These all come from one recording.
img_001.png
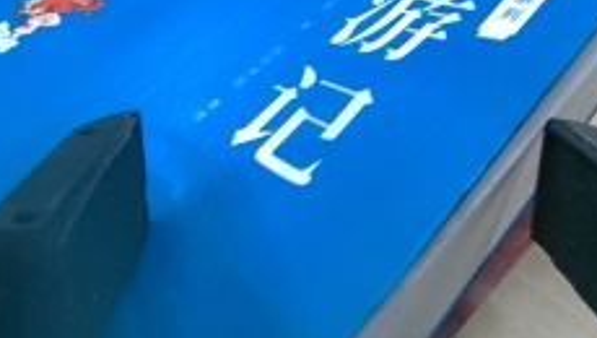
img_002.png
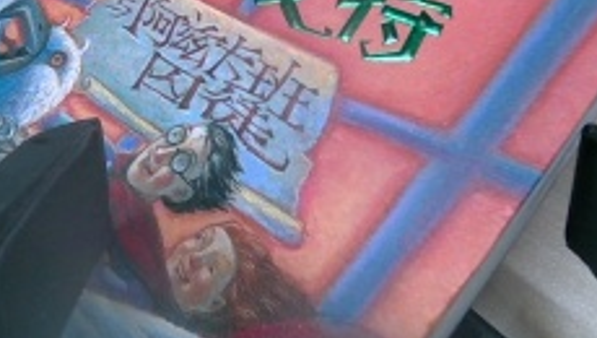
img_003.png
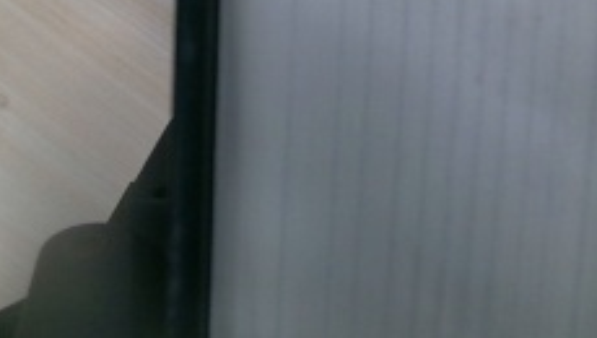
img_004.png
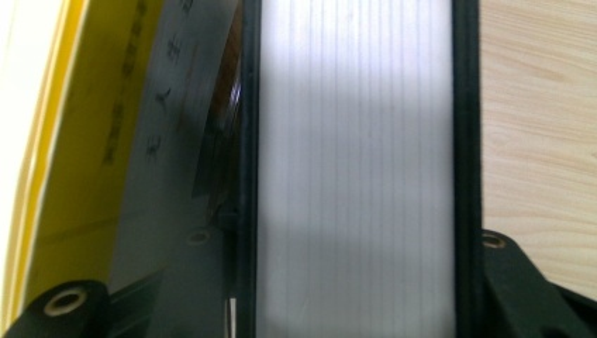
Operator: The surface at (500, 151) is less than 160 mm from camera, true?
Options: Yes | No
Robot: No
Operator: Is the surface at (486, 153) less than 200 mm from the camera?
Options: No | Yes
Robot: No
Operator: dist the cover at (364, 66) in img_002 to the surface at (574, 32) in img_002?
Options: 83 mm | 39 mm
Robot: 39 mm
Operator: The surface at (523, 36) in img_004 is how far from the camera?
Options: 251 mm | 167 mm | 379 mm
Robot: 251 mm
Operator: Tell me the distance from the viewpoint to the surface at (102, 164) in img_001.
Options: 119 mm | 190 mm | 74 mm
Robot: 74 mm
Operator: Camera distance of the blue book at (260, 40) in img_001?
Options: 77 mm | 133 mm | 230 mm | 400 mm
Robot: 133 mm
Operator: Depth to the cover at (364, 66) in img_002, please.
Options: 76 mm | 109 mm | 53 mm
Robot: 109 mm
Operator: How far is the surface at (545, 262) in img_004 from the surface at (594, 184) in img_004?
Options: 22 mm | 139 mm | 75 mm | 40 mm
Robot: 75 mm
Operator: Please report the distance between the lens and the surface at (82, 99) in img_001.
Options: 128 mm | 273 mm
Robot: 128 mm
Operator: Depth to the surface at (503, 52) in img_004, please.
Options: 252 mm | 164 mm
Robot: 252 mm
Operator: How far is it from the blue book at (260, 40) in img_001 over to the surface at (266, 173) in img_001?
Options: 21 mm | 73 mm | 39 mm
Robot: 39 mm
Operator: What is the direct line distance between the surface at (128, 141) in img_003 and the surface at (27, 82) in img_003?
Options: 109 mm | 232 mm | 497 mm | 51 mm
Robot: 51 mm
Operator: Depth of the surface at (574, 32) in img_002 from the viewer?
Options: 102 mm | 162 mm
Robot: 102 mm
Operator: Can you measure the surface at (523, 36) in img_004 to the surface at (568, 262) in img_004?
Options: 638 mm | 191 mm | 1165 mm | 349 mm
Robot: 191 mm
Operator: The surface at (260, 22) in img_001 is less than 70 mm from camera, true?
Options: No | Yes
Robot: No
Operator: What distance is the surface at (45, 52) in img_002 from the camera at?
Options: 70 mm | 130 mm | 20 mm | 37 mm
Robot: 130 mm
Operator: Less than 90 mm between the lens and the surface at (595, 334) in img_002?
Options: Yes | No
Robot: No
